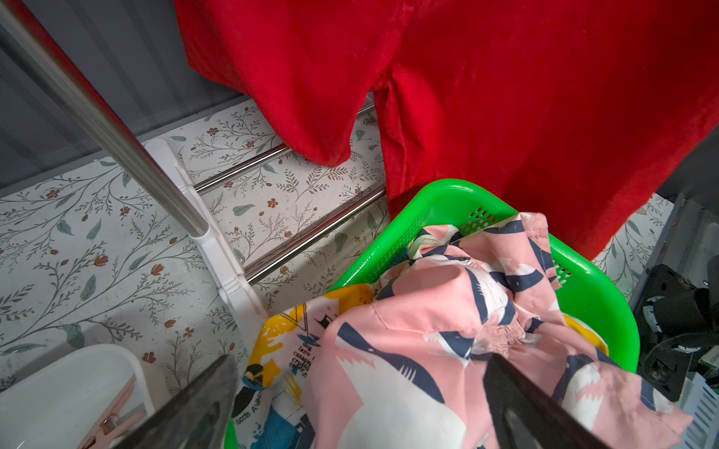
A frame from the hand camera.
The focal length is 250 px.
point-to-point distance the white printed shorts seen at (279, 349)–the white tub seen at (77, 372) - 8.6 in.
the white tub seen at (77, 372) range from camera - 9.3 in.
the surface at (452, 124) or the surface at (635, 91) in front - The surface at (635, 91).
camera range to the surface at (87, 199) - 14.6 in.
